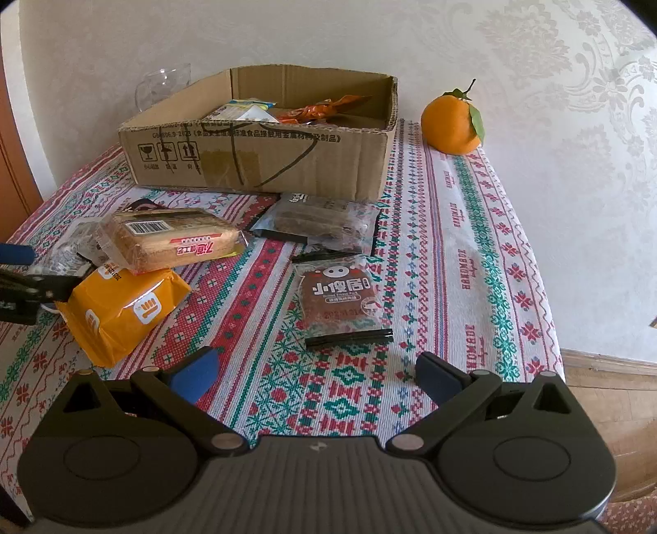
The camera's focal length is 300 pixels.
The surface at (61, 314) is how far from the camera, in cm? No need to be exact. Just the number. 14
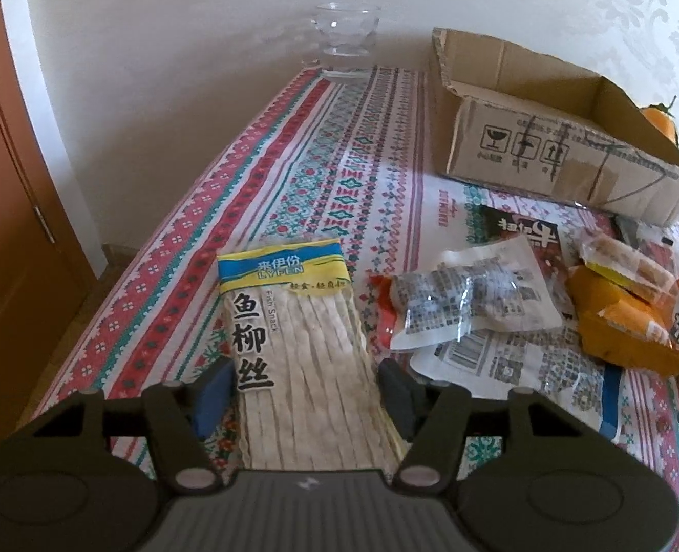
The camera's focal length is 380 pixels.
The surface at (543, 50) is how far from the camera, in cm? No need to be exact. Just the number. 39
